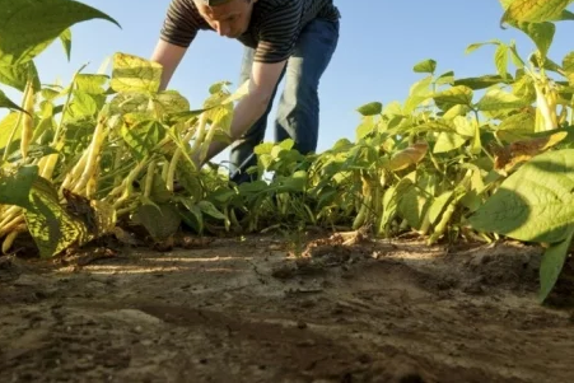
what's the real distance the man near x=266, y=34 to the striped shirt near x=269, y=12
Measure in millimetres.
79 millimetres.
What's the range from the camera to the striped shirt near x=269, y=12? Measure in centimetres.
331.6 centimetres.
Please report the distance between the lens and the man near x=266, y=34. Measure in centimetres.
330.4 centimetres.
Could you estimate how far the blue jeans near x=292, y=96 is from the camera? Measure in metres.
3.698 metres.
